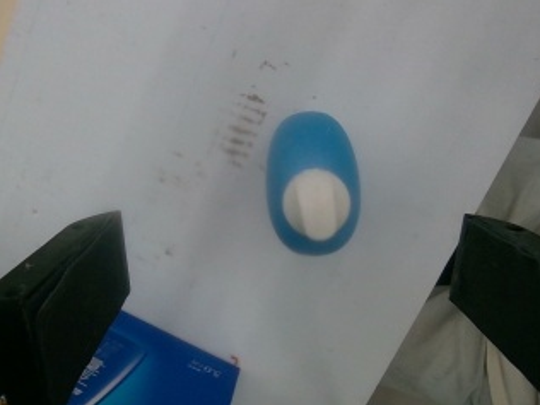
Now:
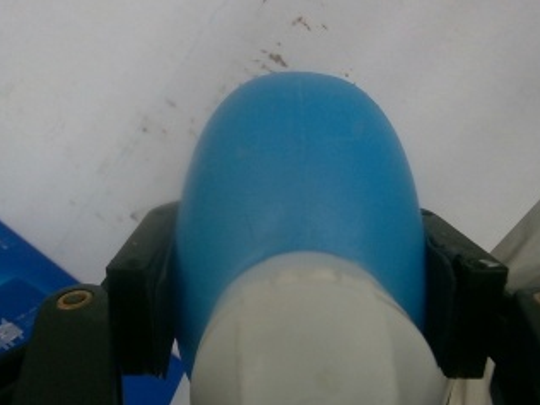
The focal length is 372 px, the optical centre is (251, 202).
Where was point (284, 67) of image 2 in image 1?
[262, 104]
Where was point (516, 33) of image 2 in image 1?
[445, 30]
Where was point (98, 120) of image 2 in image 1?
[123, 181]
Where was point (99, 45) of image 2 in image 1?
[112, 122]
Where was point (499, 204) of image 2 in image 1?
[471, 172]
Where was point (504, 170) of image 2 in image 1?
[467, 143]
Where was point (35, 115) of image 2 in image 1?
[73, 189]
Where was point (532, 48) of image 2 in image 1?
[461, 39]
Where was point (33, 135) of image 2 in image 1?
[74, 205]
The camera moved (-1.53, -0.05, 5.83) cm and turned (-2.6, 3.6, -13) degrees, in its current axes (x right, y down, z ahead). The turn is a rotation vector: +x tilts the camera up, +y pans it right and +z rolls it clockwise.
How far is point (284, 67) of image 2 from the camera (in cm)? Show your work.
Same point in image 1: (262, 104)
Lens distortion: small
Without the rotation = (262, 104) rotated by (2.6, -3.6, 13) degrees = (263, 88)
Shift in x = 263 − 284 = -21 px
Pixels from centre = 263 − 251 = 12 px
Depth = (focal length × move right − pixels from centre × move ahead) / shift = (372 × (-1.53) − 12 × 5.83) / (-21) = (-569.16 − 69.96) / (-21) = -639.12 / (-21) = 30.4 cm
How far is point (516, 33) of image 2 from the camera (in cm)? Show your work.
Same point in image 1: (445, 30)
Lens distortion: small
Without the rotation = (445, 30) rotated by (2.6, -3.6, 13) degrees = (454, 61)
Shift in x = 454 − 516 = -62 px
Pixels from centre = 454 − 251 = 203 px
Depth = (focal length × move right − pixels from centre × move ahead) / shift = (372 × (-1.53) − 203 × 5.83) / (-62) = (-569.16 − 1183.49) / (-62) = -1752.65 / (-62) = 28.3 cm
